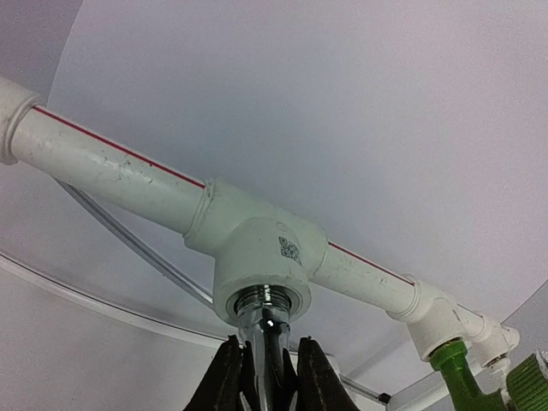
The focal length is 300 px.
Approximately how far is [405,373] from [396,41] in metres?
0.725

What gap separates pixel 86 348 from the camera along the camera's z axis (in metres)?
0.352

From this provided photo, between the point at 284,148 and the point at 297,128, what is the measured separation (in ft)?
0.132

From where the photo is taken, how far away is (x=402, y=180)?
17.45 inches

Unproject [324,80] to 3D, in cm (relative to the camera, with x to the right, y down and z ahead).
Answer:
(8.7, -19.2, 41.7)

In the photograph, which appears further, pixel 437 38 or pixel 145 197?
pixel 437 38

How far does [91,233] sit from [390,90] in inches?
23.68

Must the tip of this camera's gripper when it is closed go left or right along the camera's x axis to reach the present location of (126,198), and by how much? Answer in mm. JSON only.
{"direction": "left", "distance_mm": 56}

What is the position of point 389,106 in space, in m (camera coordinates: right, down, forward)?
(0.185, -0.152, 0.408)

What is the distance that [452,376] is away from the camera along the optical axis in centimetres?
14.9

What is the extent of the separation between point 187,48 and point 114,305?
459 mm

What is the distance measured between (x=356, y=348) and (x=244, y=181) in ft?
1.472

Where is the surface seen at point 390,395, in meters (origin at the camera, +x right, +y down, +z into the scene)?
(0.332, 0.514, 0.642)

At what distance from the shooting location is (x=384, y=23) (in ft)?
1.190

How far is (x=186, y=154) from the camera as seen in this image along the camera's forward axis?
519 millimetres

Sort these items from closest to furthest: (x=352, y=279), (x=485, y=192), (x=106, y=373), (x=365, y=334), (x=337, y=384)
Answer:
(x=337, y=384) < (x=352, y=279) < (x=106, y=373) < (x=485, y=192) < (x=365, y=334)

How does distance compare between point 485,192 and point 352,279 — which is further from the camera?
point 485,192

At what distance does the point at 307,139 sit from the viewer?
0.459 meters

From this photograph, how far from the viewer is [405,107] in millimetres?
401

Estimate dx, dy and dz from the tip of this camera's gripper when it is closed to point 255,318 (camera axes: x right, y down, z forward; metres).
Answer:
(-0.006, -0.013, 0.001)

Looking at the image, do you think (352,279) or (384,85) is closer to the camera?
(352,279)

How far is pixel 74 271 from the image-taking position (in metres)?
0.438

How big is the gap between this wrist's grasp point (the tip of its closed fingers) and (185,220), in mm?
60

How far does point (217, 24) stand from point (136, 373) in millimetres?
573

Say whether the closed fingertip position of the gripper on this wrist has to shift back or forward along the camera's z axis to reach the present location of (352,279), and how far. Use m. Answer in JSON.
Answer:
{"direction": "forward", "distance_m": 0.052}

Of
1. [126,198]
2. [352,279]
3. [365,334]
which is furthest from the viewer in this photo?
[365,334]

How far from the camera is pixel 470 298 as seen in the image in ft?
1.592
